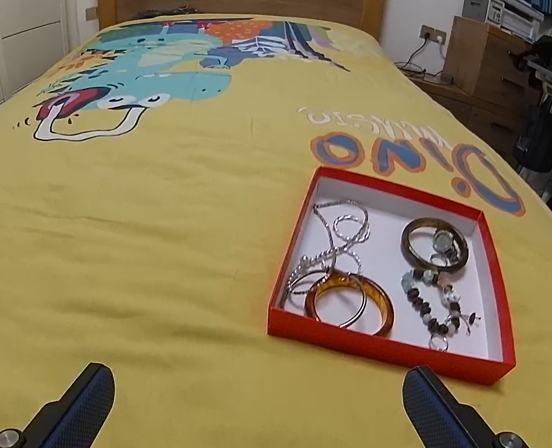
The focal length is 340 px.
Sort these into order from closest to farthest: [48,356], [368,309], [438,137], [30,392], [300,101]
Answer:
[30,392], [48,356], [368,309], [438,137], [300,101]

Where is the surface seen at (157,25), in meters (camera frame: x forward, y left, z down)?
(1.332, 0.531, -0.952)

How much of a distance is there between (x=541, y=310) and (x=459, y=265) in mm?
119

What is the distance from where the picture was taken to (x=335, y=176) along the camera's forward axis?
386 millimetres

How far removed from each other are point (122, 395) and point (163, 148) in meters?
0.353

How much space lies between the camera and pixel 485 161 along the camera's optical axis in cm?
55.5

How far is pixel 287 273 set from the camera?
29.4cm

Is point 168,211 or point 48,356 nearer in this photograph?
point 48,356

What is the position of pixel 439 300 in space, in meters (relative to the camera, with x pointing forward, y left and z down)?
(0.293, -0.157, 0.069)

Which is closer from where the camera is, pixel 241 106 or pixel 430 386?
pixel 430 386

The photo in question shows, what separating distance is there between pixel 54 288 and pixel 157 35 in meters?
1.396

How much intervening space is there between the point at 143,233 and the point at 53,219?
5.02 inches

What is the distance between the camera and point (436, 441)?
0.075 meters

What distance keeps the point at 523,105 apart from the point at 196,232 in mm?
1987

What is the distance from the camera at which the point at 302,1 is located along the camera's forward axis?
1551 millimetres

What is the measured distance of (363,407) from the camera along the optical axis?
20.2 centimetres

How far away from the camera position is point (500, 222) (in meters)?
0.396

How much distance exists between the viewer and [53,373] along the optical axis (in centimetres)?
20.2

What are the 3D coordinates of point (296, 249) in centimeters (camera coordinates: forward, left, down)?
(32.1, -2.0, 2.4)

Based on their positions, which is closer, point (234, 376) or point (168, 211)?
point (234, 376)

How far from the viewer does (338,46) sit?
1.260 metres

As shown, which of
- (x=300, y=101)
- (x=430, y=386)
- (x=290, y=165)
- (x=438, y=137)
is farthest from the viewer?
(x=300, y=101)

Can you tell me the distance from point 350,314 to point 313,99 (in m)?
0.542
